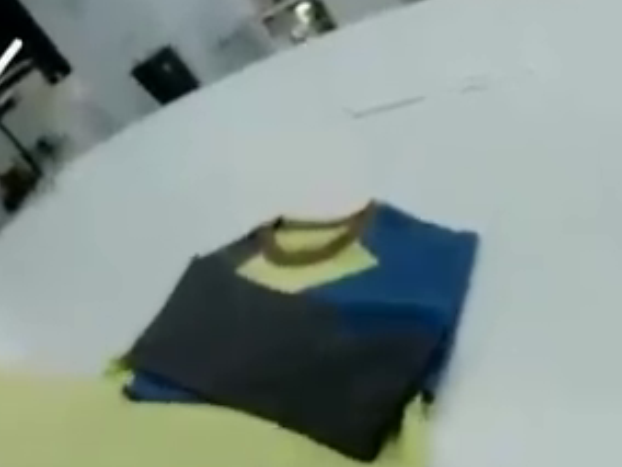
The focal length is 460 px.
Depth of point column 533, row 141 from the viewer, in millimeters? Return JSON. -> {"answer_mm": 416}
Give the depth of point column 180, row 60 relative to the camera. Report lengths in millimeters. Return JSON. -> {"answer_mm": 2854}
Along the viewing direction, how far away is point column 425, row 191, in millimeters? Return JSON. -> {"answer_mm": 437}
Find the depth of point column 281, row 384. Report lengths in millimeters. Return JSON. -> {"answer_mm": 324}
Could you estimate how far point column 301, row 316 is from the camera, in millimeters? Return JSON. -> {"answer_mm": 375}
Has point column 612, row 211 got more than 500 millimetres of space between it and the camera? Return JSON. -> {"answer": false}
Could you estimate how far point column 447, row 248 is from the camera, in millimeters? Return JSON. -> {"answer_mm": 355}
